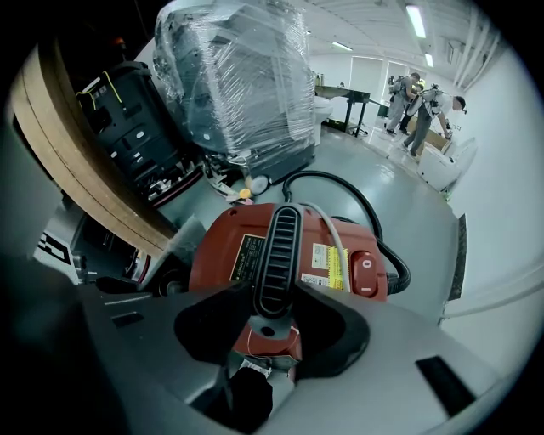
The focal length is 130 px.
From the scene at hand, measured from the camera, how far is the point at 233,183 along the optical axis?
87.0cm

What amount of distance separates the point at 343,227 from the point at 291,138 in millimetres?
662

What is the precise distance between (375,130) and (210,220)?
370.4cm

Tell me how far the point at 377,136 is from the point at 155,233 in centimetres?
347.1

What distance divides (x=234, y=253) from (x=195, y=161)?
1157 mm

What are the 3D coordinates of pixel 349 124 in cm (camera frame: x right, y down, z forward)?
(102.4, -125.9, 132.3)

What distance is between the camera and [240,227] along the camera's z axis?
158 millimetres

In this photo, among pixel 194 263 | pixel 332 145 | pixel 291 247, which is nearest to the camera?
pixel 291 247

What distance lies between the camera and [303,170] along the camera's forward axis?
0.88m

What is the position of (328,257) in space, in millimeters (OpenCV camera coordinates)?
(61, 42, 131)

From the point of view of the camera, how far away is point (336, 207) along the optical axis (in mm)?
688

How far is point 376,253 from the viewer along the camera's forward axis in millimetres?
131

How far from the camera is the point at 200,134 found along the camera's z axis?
21.33 inches

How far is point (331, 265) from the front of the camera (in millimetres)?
126

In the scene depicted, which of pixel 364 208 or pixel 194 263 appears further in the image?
pixel 364 208

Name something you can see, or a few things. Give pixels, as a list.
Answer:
- plastic-wrapped pallet [235, 85]

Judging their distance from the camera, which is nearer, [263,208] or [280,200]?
[263,208]

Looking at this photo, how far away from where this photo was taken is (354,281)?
114 millimetres
